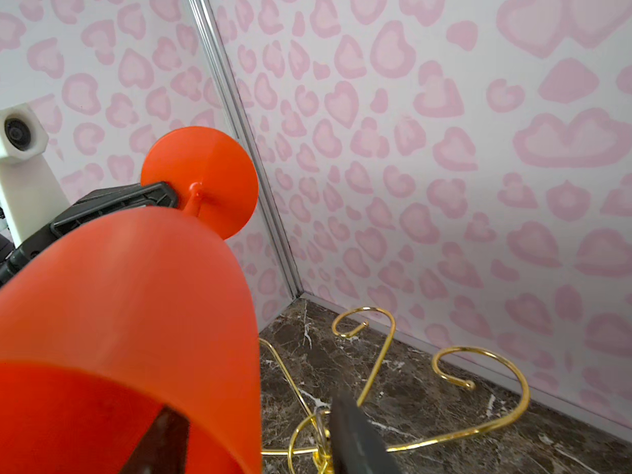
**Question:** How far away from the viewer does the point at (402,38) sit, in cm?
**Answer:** 49.4 centimetres

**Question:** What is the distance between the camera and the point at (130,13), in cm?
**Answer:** 61.2 centimetres

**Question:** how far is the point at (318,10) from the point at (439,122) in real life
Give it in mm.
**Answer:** 260 millimetres

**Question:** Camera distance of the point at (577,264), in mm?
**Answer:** 496 millimetres

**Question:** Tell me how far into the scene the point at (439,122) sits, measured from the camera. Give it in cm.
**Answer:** 51.9 centimetres

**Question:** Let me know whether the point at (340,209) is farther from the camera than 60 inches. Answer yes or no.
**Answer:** No

